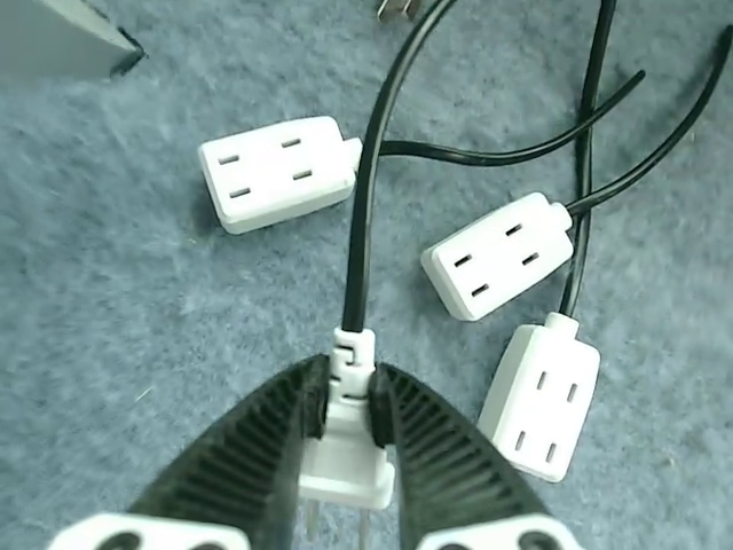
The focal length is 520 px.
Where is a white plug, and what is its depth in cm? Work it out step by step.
Position in the image: (278, 172)
Endpoints: (273, 125), (298, 216)
Apparent span = √((298 − 273)² + (216 − 125)²) = 94 px
Actual span ≈ 3.2 cm
Depth = focal length × actual span / apparent span = 520 × 3.2 / 94 = 17.7 cm
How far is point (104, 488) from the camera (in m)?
0.173
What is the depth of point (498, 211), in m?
0.183
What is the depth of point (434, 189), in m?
0.202
